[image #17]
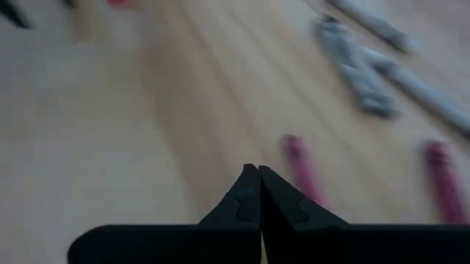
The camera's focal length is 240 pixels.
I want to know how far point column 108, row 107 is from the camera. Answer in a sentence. The picture puts point column 108, row 107 at a depth of 16.3 centimetres.
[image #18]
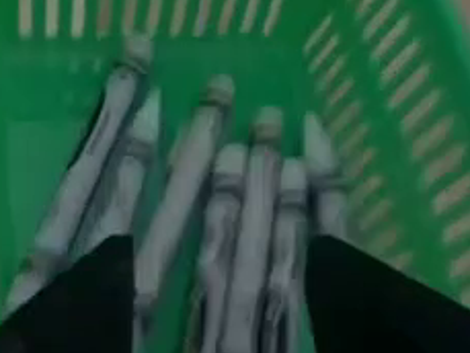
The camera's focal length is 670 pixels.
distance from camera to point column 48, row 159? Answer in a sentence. From where the picture was taken, point column 48, row 159 is about 16.9 centimetres away.
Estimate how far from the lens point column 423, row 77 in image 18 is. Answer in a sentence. The distance from the camera to point column 423, row 77 in image 18 is 15.3 centimetres.
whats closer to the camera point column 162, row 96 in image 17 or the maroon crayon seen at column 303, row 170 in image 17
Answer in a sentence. Of point column 162, row 96 in image 17 and the maroon crayon seen at column 303, row 170 in image 17, the lower depth value goes to the maroon crayon seen at column 303, row 170 in image 17.
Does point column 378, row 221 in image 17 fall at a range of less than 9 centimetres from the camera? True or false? False.
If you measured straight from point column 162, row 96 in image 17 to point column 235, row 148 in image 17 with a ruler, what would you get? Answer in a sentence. Going straight from point column 162, row 96 in image 17 to point column 235, row 148 in image 17 covers 6.4 centimetres.
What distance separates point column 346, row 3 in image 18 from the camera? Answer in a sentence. Point column 346, row 3 in image 18 lies at roughly 17.9 centimetres from the camera.
